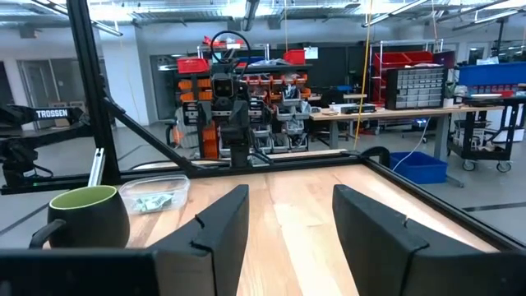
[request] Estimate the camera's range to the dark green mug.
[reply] 14.2 inches
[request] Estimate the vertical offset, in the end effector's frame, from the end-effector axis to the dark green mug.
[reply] down by 6.5 inches
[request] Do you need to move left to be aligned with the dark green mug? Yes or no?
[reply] yes
